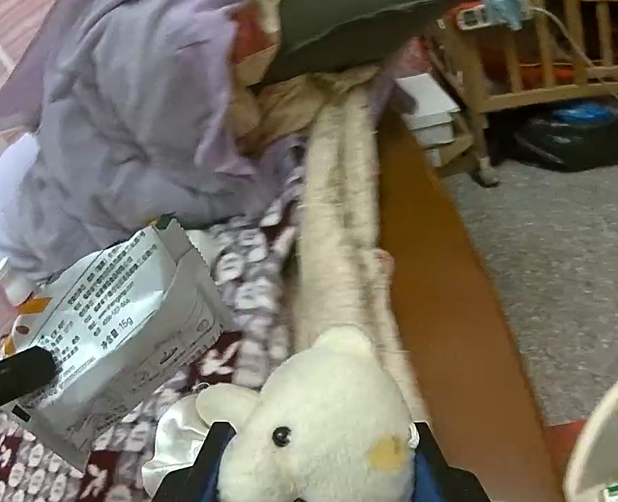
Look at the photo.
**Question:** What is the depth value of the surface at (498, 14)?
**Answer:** 28 in

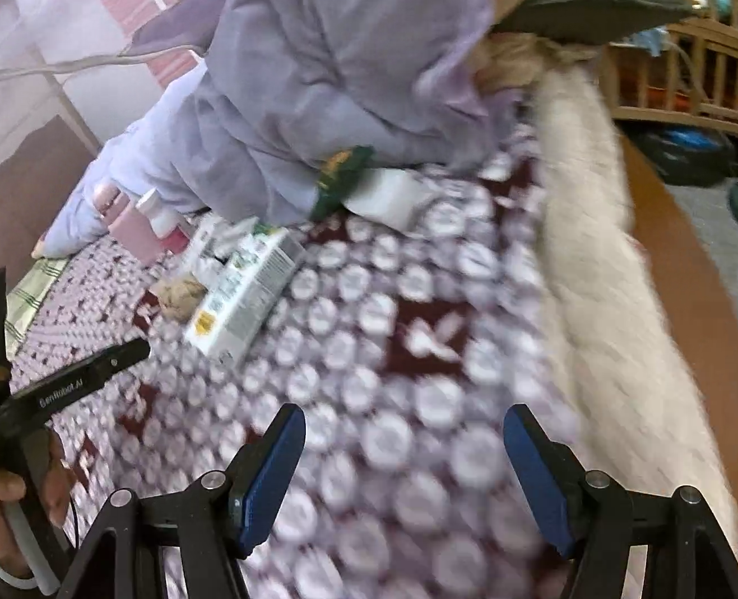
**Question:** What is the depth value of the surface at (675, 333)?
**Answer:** 5 in

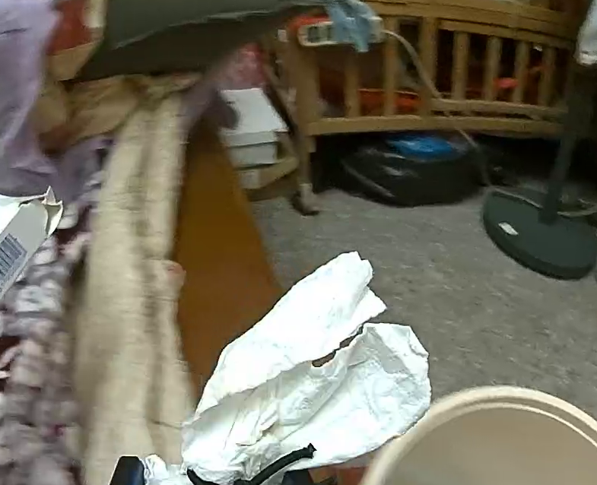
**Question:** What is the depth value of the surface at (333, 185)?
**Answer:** 48 in

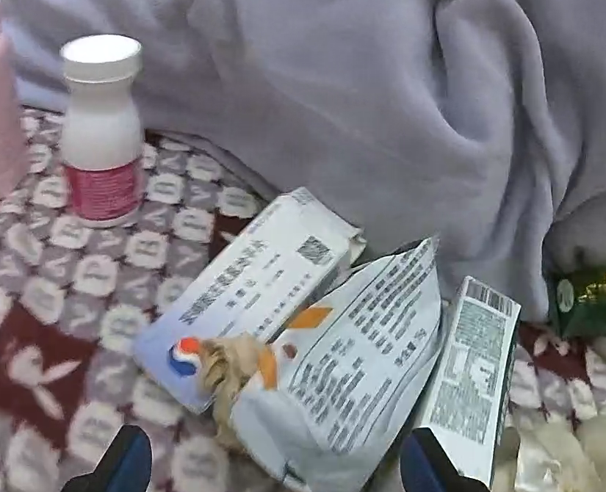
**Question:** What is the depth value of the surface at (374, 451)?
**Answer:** 6 in

